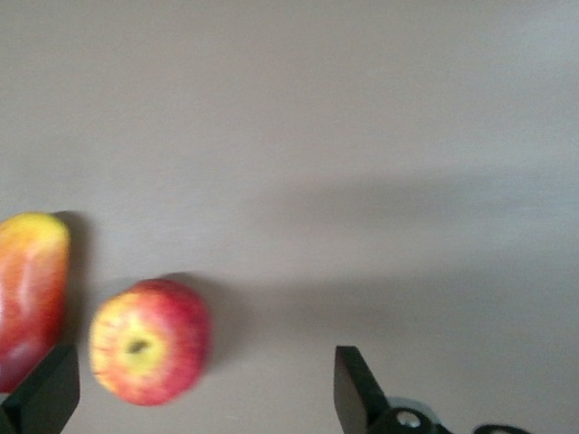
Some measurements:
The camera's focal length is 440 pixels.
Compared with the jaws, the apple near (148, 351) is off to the left.
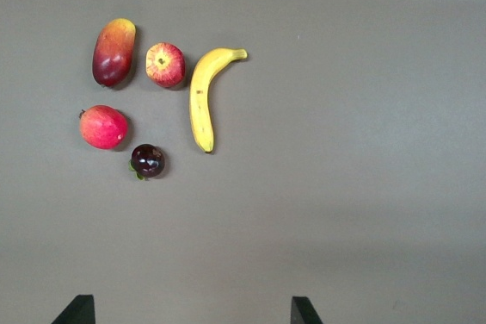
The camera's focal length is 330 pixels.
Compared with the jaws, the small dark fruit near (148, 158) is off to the left.
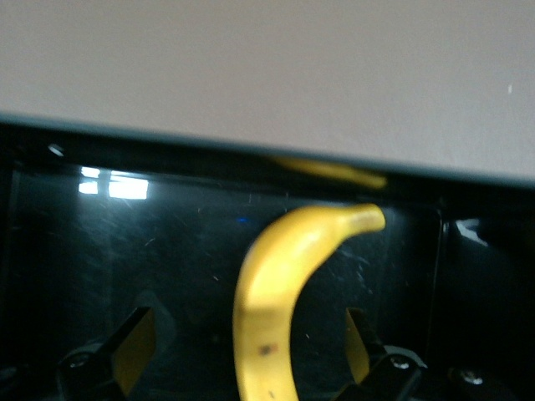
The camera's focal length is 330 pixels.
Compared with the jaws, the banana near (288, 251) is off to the right.
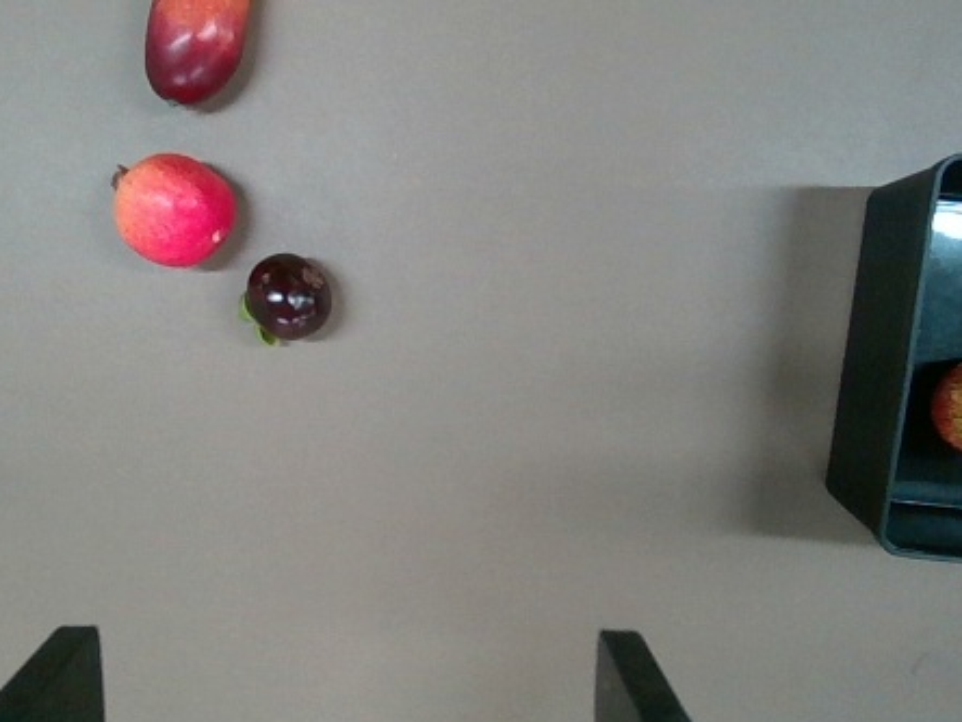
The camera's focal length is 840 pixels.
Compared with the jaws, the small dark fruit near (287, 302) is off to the left.
